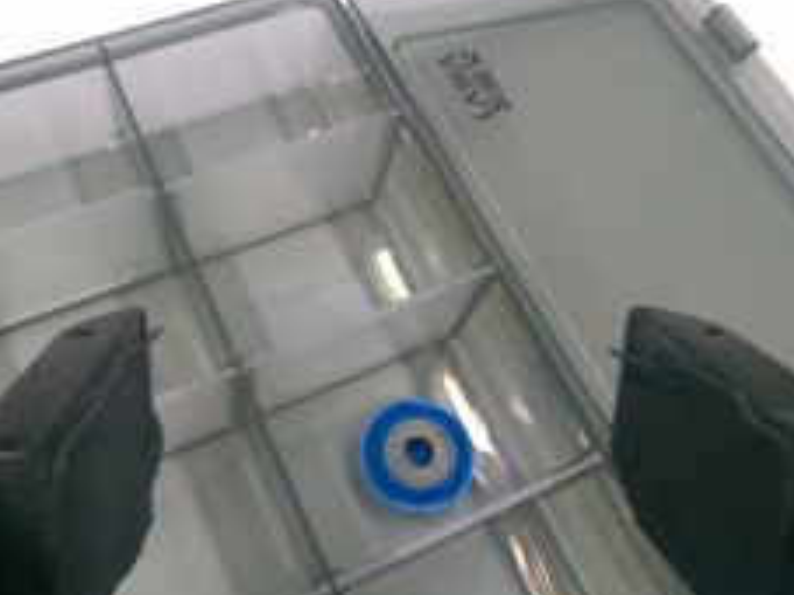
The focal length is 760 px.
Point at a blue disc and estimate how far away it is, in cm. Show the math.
Pixel: (414, 446)
Endpoints: (362, 455), (473, 455)
Apparent span = 473 − 362 = 111 px
True span ≈ 2.9 cm
Distance from the camera = focal length × true span / apparent span = 760 × 2.9 / 111 = 19.9 cm
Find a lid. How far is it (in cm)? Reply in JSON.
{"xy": [659, 190], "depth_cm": 23.7}
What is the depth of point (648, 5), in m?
0.27
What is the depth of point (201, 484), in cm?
19.2
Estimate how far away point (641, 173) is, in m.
0.24
